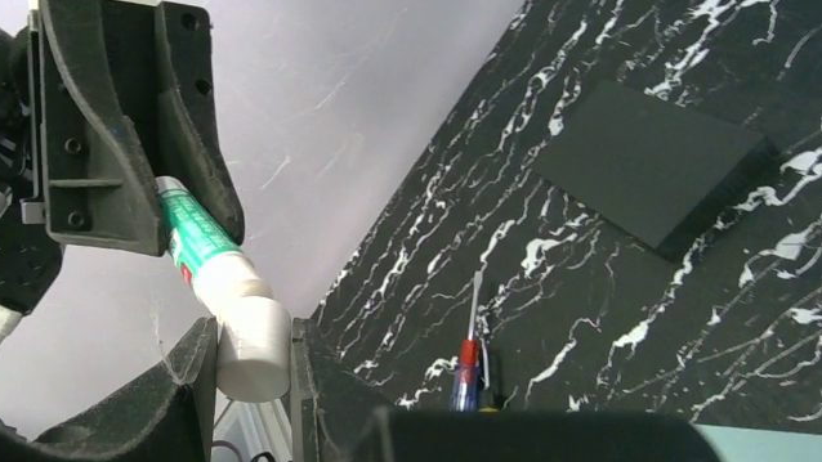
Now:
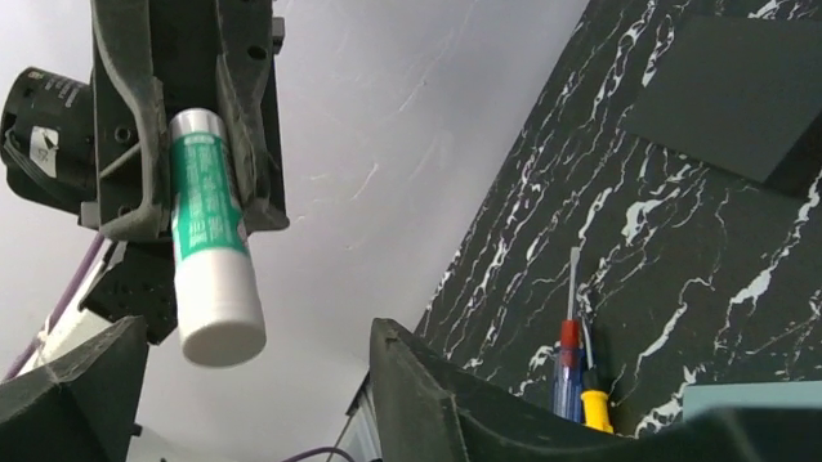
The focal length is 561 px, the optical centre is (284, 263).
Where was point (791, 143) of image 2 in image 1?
[679, 218]
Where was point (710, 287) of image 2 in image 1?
[597, 328]
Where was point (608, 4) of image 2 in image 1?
[521, 42]
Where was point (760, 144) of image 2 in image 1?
[654, 213]
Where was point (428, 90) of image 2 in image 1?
[347, 91]
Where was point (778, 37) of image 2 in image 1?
[674, 120]
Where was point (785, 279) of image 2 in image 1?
[659, 332]
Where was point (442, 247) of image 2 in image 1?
[340, 244]
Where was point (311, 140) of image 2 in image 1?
[226, 125]
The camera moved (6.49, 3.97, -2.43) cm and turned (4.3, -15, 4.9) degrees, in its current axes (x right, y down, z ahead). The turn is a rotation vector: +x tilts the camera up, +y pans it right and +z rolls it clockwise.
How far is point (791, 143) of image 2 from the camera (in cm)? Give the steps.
Same point in image 1: (679, 218)
Lens distortion: small
Corrected for the turn = (679, 218) rotated by (-4.3, 15, -4.9) degrees = (946, 204)
Parallax in x = 946 − 791 = 155 px
Pixels from centre = 946 − 284 = 662 px
Depth = (focal length × move right − pixels from centre × move ahead) ÷ parallax = (561 × 6.49 − 662 × (-2.43)) ÷ 155 = (3640.89 − (-1608.66)) ÷ 155 = 5249.55 ÷ 155 = 33.9 cm
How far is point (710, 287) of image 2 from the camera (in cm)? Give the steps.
Same point in image 1: (597, 328)
Lens distortion: small
Corrected for the turn = (597, 328) rotated by (-4.3, 15, -4.9) degrees = (842, 350)
Parallax in x = 842 − 710 = 132 px
Pixels from centre = 842 − 284 = 558 px
Depth = (focal length × move right − pixels from centre × move ahead) ÷ parallax = (561 × 6.49 − 558 × (-2.43)) ÷ 132 = (3640.89 − (-1355.94)) ÷ 132 = 4996.83 ÷ 132 = 37.9 cm
